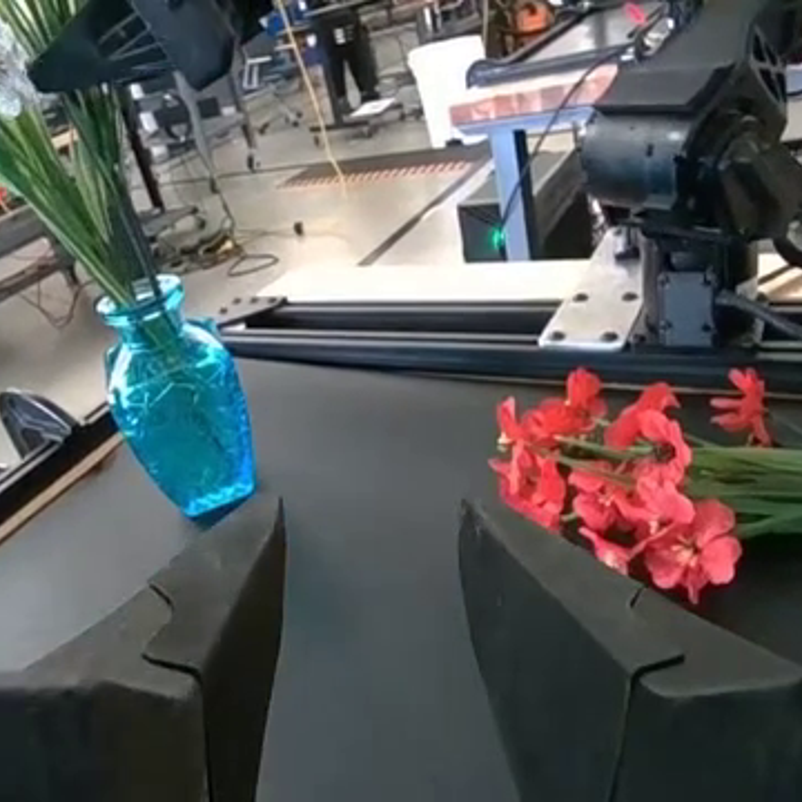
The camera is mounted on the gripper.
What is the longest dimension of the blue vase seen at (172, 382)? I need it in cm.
It's about 12.7 centimetres long.

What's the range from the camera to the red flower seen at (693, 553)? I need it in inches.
It's about 10.0 inches away.

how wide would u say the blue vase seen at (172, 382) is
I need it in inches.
Around 2.6 inches, I'd say.

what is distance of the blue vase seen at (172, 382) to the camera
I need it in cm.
I'd say 36.9 centimetres.

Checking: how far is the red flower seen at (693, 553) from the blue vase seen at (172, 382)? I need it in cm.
It's about 24.5 centimetres.

